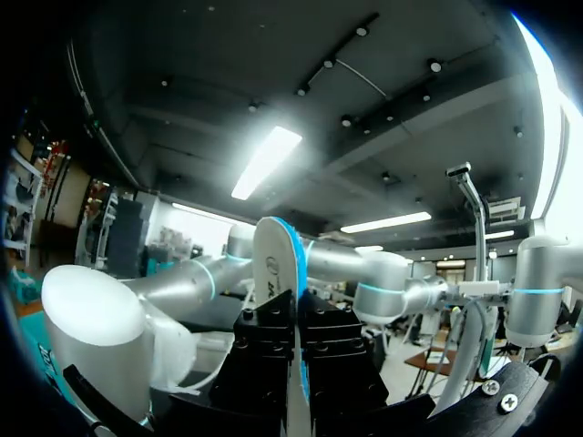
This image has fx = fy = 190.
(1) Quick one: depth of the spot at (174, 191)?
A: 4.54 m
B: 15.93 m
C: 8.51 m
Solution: A
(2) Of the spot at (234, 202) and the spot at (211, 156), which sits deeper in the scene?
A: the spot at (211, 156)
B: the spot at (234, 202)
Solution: B
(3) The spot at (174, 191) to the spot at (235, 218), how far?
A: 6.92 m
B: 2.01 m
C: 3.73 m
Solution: B
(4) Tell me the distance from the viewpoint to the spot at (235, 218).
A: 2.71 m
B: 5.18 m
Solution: B
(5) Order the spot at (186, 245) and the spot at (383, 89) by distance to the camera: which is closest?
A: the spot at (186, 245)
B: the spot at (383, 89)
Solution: B
